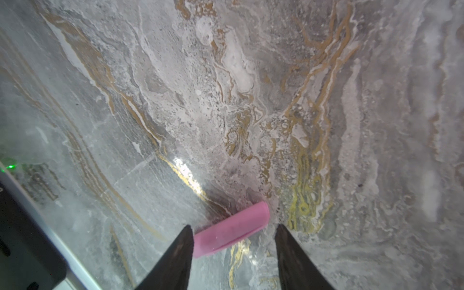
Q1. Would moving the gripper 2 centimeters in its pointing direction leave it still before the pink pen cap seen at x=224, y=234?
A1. No

